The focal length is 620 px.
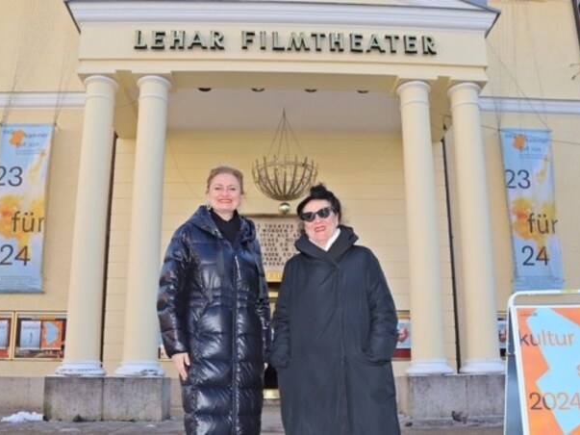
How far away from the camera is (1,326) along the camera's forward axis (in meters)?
10.8

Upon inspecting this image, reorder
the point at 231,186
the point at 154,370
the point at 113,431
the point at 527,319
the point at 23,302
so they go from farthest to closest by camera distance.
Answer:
1. the point at 23,302
2. the point at 154,370
3. the point at 113,431
4. the point at 527,319
5. the point at 231,186

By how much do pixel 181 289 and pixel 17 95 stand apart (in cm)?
986

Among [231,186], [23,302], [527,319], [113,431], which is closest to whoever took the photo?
[231,186]

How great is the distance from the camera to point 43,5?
12.1 m

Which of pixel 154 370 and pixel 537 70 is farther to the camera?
pixel 537 70

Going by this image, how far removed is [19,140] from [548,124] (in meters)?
9.98

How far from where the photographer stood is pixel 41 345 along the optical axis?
422 inches

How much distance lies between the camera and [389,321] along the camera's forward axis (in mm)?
3222

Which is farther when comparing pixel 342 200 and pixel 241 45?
pixel 342 200

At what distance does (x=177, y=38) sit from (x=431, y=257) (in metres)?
4.70

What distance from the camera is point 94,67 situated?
8.78 meters

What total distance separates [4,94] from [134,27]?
13.4ft

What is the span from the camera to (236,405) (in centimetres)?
304

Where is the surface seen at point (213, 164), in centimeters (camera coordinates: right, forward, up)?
(-145, 1179, 101)

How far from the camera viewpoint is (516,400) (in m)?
4.34

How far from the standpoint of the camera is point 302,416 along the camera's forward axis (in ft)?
10.2

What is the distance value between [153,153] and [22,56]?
5.09m

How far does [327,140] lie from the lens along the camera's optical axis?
12.0 m

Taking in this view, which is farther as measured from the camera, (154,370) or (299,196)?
(299,196)

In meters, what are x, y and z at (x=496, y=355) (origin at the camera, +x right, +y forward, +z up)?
(2.81, 8.42, -1.88)

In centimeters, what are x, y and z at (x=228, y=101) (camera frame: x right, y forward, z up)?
(-106, 1072, 199)

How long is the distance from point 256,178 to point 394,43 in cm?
364
